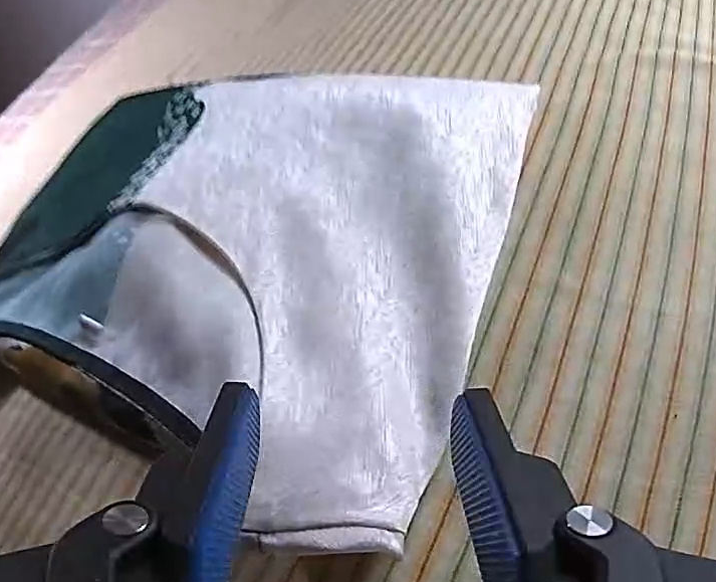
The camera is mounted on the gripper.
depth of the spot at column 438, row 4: 348 millimeters
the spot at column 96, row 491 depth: 218 millimeters
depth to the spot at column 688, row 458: 156 millimeters
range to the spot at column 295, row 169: 249 millimeters
